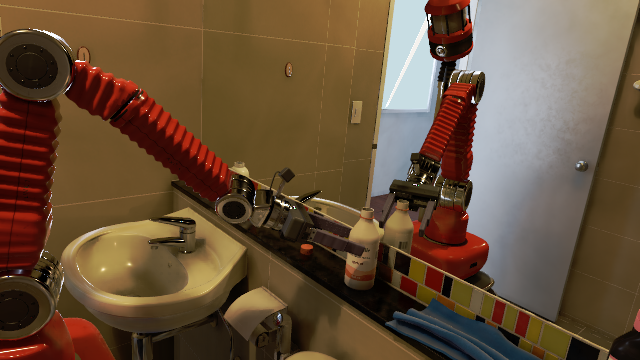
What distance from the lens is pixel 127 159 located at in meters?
1.53

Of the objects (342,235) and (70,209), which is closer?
(342,235)

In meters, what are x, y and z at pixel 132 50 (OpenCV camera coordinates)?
(-0.622, -0.429, 1.445)

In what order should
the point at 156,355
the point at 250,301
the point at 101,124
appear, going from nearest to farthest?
the point at 250,301
the point at 101,124
the point at 156,355

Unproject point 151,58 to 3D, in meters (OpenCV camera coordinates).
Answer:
(-0.576, -0.415, 1.491)

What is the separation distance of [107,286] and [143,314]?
0.37 meters

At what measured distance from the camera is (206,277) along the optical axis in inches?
47.84

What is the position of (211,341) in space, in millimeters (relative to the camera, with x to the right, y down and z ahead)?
(-386, 574, 1551)

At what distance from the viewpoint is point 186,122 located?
1.63 meters

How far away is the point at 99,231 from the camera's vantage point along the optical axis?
1423 millimetres

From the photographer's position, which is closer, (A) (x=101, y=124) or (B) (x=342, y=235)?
(B) (x=342, y=235)

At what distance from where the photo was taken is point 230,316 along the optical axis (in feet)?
3.80

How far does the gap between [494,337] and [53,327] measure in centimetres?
81.8

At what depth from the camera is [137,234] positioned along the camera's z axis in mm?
1462

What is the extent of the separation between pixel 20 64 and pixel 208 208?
2.739ft

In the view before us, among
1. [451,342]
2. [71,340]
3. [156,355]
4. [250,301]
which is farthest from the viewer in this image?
[156,355]

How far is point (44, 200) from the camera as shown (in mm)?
723

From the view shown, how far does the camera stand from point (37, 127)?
685mm

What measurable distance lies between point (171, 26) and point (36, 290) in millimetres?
1057

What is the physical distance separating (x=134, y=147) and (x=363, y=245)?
99.2 cm

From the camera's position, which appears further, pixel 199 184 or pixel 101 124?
pixel 101 124

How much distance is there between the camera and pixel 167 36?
1506 mm

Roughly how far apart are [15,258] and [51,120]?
239 millimetres
